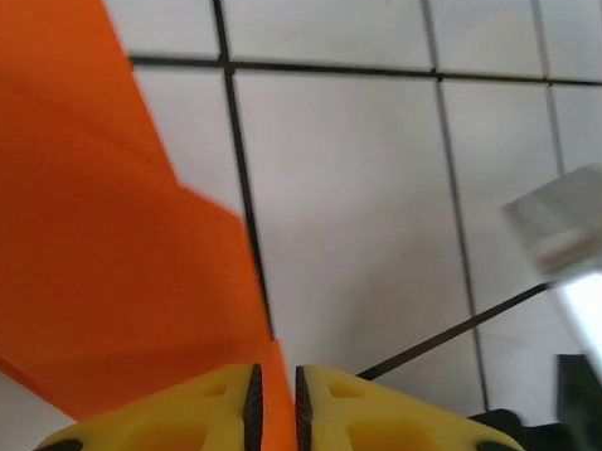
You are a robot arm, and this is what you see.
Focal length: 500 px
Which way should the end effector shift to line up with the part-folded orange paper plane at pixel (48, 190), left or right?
Left
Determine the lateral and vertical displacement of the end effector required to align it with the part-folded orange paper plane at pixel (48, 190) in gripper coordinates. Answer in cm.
Left by 5 cm; up by 3 cm
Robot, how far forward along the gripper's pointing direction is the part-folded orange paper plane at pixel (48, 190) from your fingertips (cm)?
3 cm
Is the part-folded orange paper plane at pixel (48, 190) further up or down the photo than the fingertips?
Up
